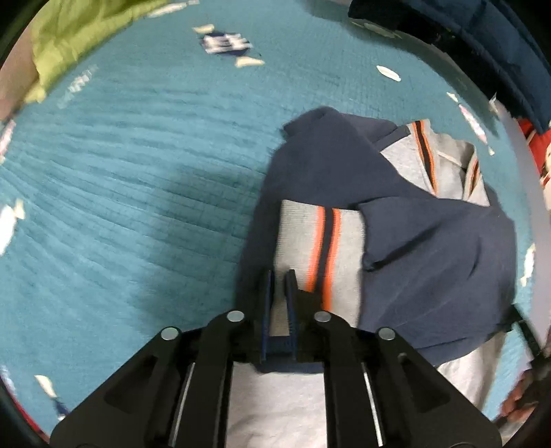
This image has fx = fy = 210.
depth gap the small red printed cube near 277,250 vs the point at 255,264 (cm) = Can't see any small red printed cube.
teal quilted bedspread pixel = 137,165
